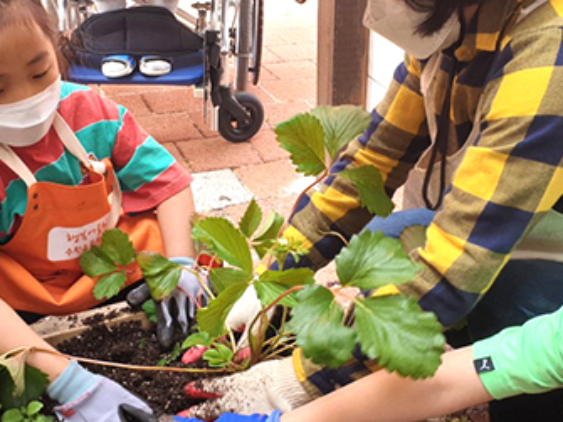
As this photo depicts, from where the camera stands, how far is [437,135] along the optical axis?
4.11ft

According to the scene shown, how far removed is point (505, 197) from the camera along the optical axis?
1.02 metres

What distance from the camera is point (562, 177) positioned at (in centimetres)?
102

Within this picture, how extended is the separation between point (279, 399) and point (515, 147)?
491 mm

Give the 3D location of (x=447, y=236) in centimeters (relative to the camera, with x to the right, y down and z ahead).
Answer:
(22, 3, 106)

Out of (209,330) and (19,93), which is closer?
(209,330)

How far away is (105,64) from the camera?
2.48 meters

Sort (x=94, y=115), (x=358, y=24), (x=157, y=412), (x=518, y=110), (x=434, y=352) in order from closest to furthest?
1. (x=434, y=352)
2. (x=518, y=110)
3. (x=157, y=412)
4. (x=94, y=115)
5. (x=358, y=24)

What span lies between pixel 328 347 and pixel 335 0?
1735 mm

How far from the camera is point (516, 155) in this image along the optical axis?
100cm

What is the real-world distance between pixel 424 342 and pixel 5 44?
0.79m

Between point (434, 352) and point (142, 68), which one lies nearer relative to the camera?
point (434, 352)

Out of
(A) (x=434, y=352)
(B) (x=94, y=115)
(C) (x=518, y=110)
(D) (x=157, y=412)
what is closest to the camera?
(A) (x=434, y=352)

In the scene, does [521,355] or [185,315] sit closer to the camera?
[521,355]

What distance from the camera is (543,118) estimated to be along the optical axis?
99 centimetres

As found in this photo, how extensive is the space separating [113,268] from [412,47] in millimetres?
590

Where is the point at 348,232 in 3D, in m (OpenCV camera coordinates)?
(0.12, 0.04, 1.43)

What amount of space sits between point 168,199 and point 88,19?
4.22 feet

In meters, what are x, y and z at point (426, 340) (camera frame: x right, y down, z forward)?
(0.15, 0.14, 0.84)

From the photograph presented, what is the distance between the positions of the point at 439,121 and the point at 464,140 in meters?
0.05

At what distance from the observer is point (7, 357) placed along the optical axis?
115cm

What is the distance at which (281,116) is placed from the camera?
3100 millimetres

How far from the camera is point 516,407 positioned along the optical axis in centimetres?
127
